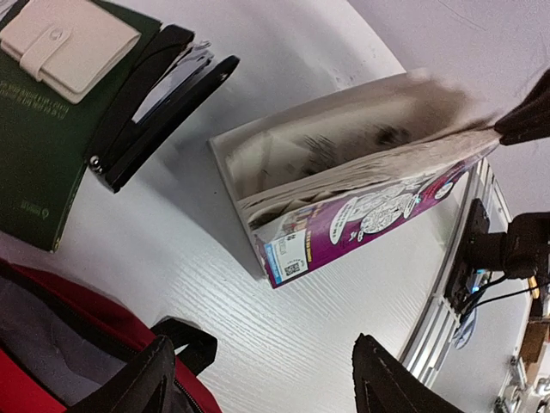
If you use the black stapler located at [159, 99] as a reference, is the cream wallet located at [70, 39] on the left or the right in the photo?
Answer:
Left
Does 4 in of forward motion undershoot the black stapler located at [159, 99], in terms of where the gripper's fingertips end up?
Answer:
Yes
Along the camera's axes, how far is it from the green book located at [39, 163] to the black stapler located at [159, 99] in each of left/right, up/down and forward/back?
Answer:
Right 3.2 in / up 2.0 in / forward 1.6 in
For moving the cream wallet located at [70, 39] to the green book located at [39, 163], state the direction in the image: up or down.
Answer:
Down
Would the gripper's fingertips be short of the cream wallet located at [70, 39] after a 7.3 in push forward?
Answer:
No
